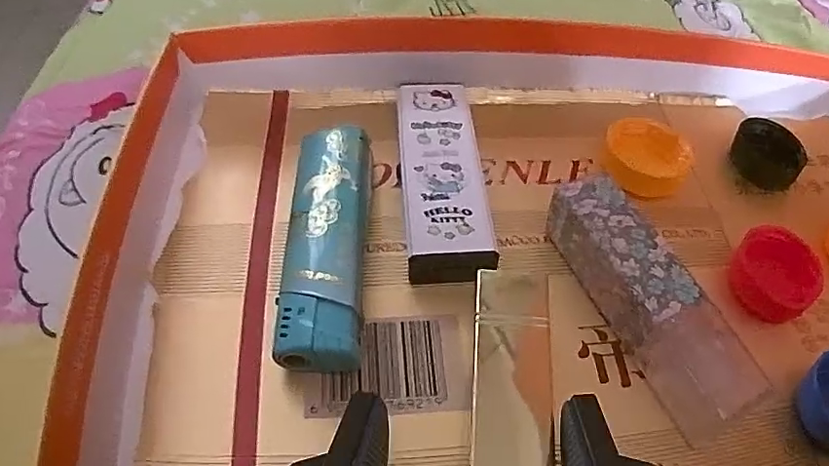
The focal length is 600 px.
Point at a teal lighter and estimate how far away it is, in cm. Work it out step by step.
Location: (322, 245)
Edge pixels: (285, 246), (364, 251)
Size in the image = sqrt((364 - 285)^2 + (251 - 246)^2) = 79 px
True size: about 2.2 cm
Distance from the camera = focal length * true size / size in the image = 600 * 2.2 / 79 = 16.7 cm
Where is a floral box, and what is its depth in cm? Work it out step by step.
Location: (631, 258)
Edge pixels: (610, 330), (691, 274)
Size in the image = sqrt((691 - 610)^2 + (330 - 274)^2) = 98 px
True size: about 2.7 cm
Distance from the camera = focal length * true size / size in the image = 600 * 2.7 / 98 = 16.5 cm
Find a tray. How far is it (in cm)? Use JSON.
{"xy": [98, 269], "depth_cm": 13.2}
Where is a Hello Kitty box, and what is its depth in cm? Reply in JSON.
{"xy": [446, 181], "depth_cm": 17.8}
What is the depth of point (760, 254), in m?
0.176
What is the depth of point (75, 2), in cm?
124.1
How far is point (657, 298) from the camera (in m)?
0.149
